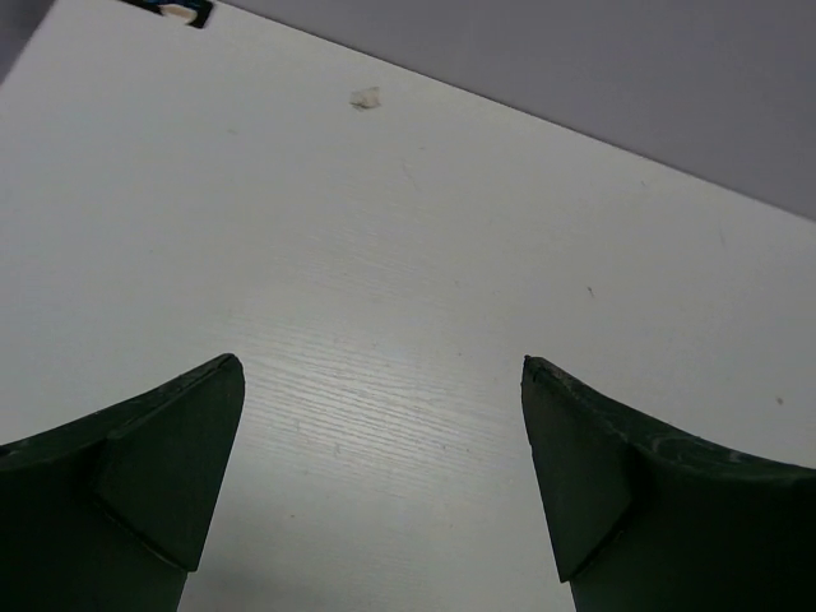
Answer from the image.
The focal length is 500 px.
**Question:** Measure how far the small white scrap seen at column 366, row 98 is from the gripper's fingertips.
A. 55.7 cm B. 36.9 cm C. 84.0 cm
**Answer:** B

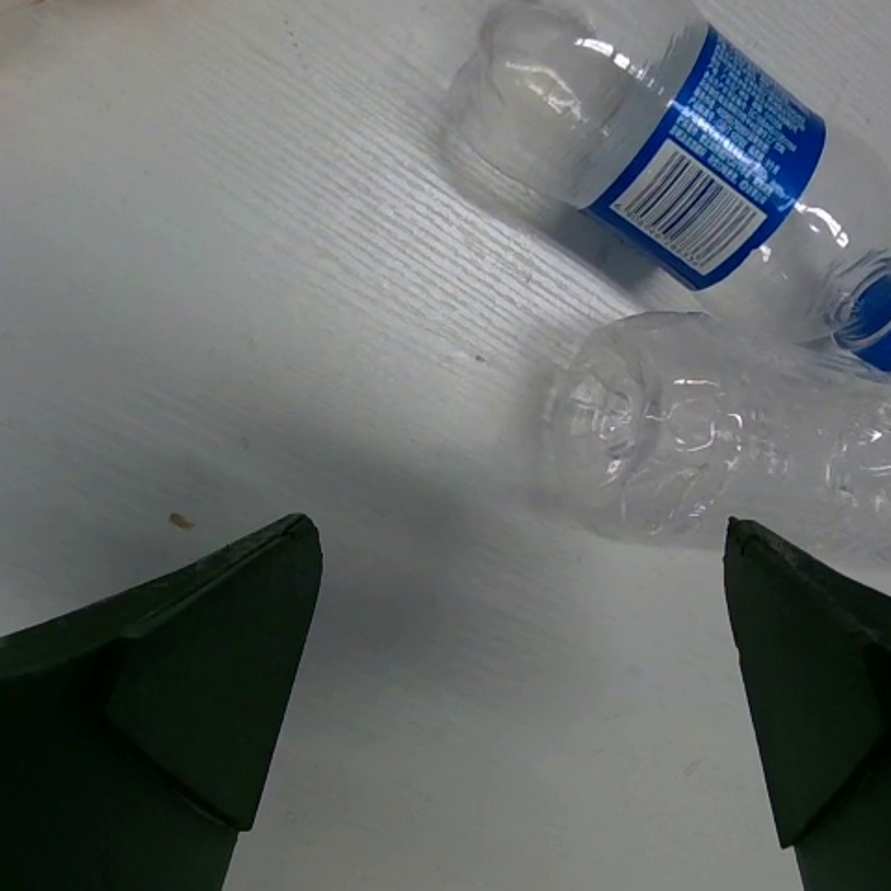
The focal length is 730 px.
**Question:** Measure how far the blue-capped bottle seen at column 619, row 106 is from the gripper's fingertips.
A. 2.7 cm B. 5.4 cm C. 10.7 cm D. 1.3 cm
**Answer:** C

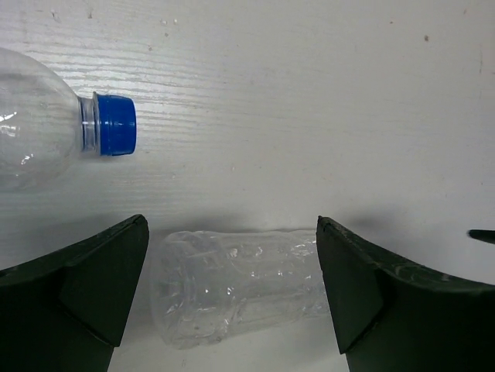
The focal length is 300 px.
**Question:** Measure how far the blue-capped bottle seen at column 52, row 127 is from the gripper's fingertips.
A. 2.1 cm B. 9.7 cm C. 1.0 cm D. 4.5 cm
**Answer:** B

